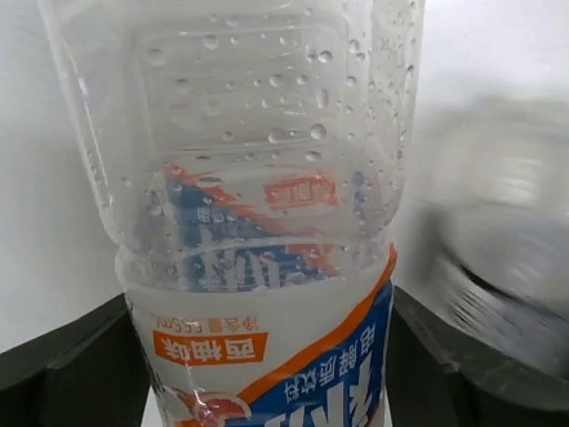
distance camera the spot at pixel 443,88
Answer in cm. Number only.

16.9

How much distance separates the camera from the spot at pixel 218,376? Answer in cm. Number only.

10.3

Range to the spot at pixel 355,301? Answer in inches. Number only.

4.1

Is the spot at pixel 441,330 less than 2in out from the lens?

no

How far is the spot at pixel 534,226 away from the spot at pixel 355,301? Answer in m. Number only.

0.127

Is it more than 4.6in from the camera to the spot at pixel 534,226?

yes

